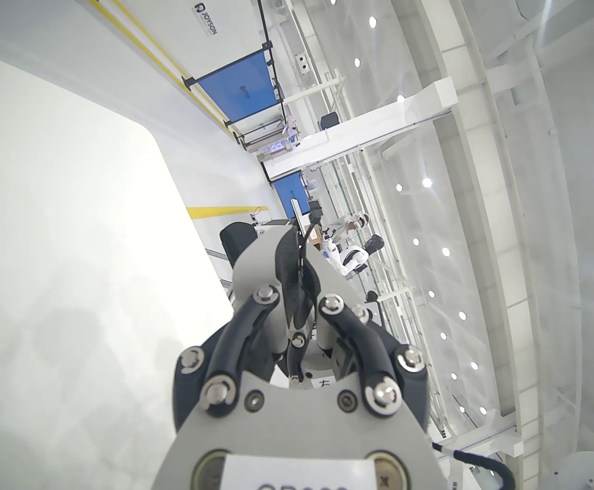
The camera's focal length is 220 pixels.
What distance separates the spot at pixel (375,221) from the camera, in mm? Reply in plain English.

Looking through the camera, the spot at pixel (375,221) is about 5776 millimeters away.

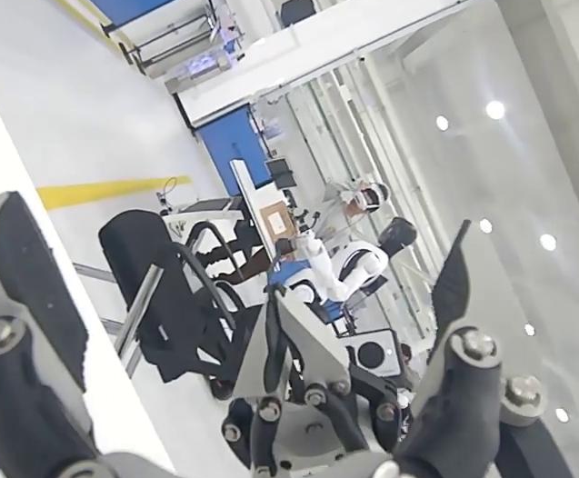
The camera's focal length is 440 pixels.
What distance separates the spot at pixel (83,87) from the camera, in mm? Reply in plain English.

Looking through the camera, the spot at pixel (83,87) is about 2778 millimeters away.

